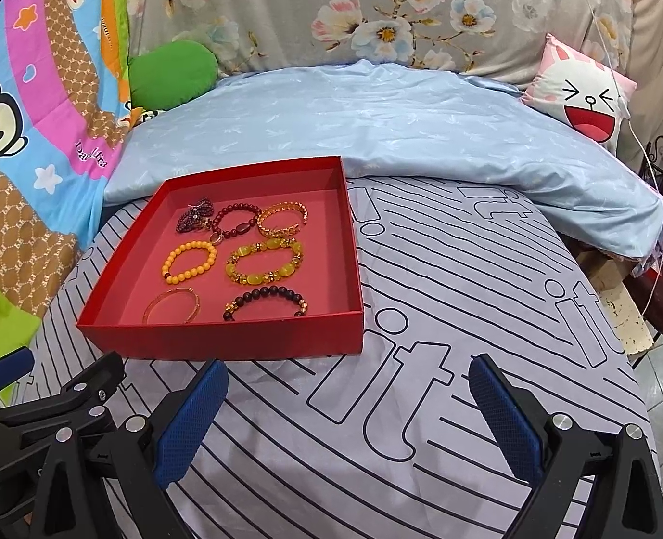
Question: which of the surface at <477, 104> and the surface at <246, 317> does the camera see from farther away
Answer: surface at <477, 104>

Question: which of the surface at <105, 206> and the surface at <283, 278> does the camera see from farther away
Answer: surface at <105, 206>

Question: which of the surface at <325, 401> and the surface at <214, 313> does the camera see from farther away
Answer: surface at <214, 313>

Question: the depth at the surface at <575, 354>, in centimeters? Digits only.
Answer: 18.5

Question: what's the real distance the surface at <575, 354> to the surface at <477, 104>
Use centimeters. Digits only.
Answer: 71.3

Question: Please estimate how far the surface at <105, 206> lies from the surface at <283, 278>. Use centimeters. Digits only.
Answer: 39.6

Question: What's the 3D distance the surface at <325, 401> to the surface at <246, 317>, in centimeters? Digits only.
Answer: 9.9

